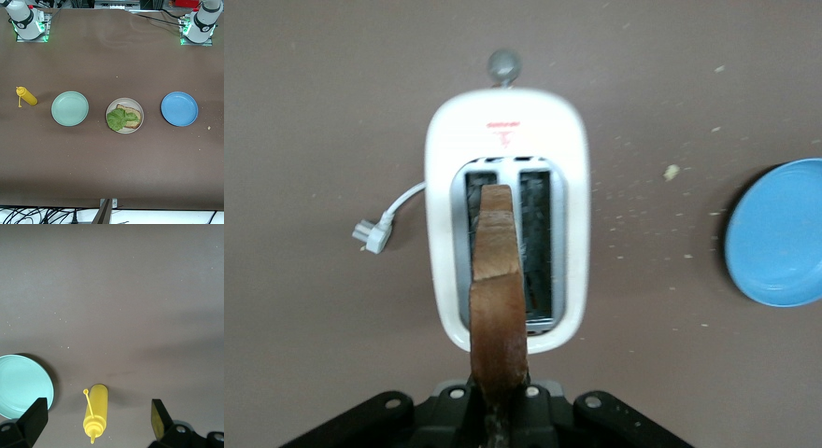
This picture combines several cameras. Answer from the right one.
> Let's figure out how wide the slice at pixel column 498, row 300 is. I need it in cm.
1.9
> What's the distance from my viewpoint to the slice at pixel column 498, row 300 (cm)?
12.5
